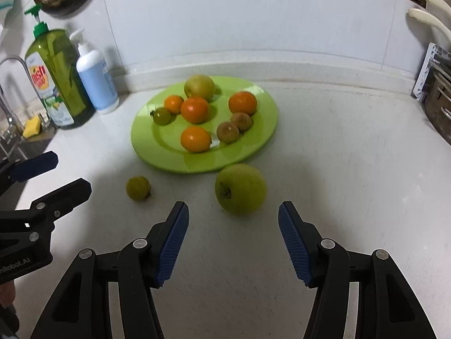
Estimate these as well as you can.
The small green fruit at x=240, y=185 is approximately 47 mm in width.
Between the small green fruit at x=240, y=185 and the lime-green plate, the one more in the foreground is the small green fruit.
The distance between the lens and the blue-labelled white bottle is 258 mm.
